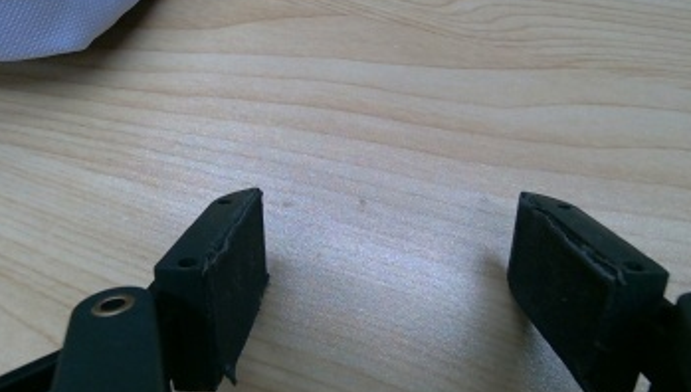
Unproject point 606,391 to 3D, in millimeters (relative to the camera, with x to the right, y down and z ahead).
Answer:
(41, 31, 66)

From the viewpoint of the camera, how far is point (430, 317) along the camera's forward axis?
10.1 cm

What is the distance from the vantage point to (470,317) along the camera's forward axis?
3.96 inches

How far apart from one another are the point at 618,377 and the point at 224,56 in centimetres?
13.8

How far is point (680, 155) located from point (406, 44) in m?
0.090

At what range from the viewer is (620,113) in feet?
0.433

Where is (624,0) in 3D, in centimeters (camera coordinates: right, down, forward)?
(10.5, -7.3, 16.0)

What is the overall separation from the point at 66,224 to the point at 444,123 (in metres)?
0.109

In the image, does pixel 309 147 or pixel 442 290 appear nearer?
pixel 442 290

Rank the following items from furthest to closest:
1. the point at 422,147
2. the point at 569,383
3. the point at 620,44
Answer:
1. the point at 620,44
2. the point at 422,147
3. the point at 569,383

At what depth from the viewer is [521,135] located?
0.419ft

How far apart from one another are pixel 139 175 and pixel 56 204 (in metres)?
0.022

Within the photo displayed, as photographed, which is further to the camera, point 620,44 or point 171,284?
point 620,44

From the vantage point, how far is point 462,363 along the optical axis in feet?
0.313

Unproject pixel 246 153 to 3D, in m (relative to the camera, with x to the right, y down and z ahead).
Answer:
(-0.028, -0.012, 0.125)

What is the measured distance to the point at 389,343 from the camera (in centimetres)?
9.8

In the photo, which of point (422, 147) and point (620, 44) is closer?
point (422, 147)

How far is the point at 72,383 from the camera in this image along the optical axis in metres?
0.050

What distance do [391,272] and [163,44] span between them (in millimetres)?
110

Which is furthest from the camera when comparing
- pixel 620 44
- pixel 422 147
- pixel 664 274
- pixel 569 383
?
pixel 620 44

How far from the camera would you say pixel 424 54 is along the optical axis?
145 mm

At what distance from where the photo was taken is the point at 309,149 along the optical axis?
4.95 inches

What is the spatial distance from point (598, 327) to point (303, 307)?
6.2 cm
